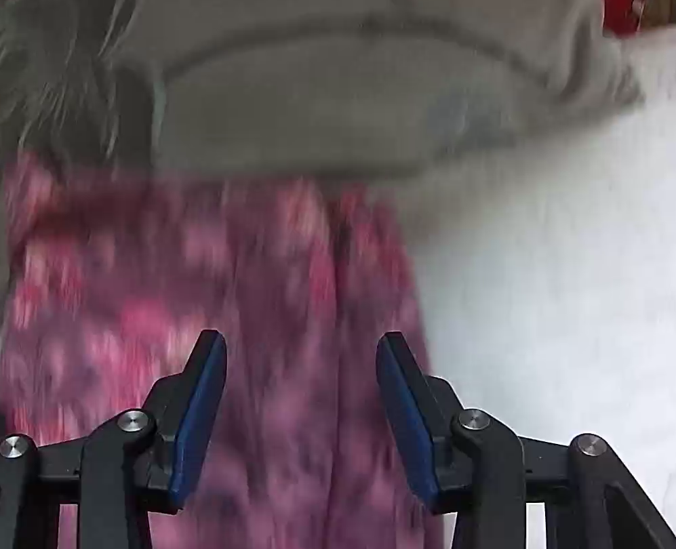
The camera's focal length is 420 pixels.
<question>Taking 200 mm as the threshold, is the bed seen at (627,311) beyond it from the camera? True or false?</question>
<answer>false</answer>
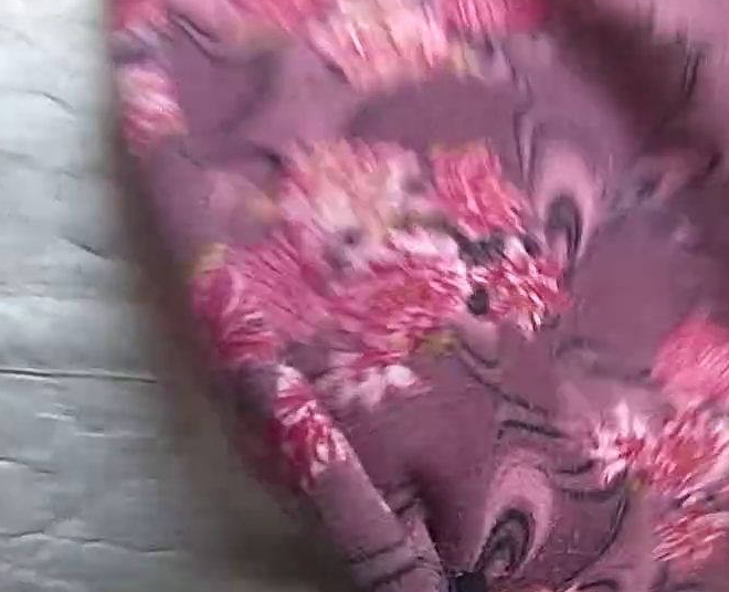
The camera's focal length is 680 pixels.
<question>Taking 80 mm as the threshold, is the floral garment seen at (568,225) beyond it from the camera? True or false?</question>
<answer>true</answer>
